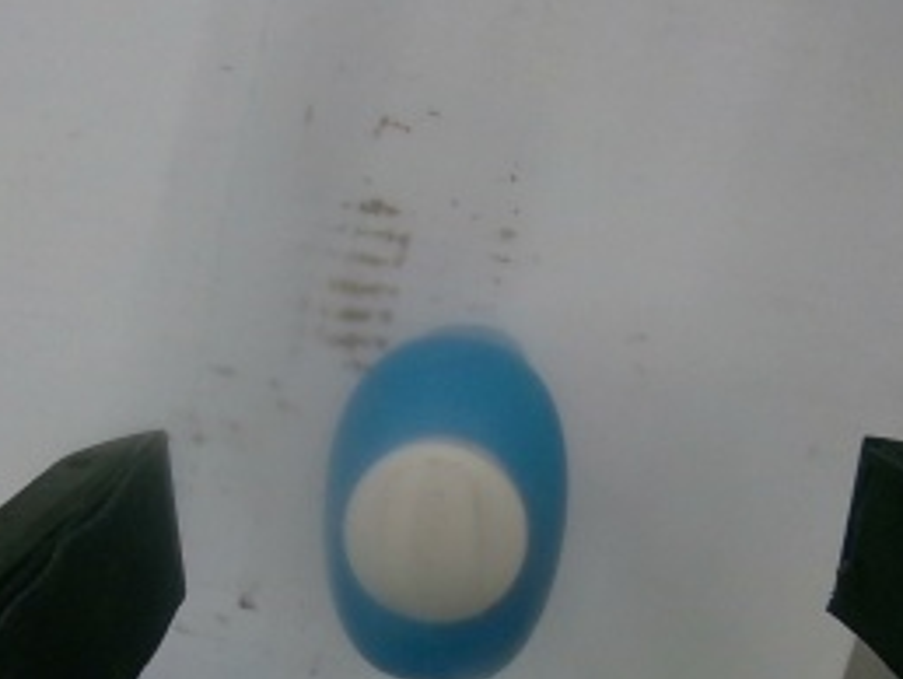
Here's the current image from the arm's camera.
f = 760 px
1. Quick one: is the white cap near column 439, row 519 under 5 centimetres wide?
yes
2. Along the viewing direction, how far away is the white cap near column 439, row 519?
5.1 inches, roughly.
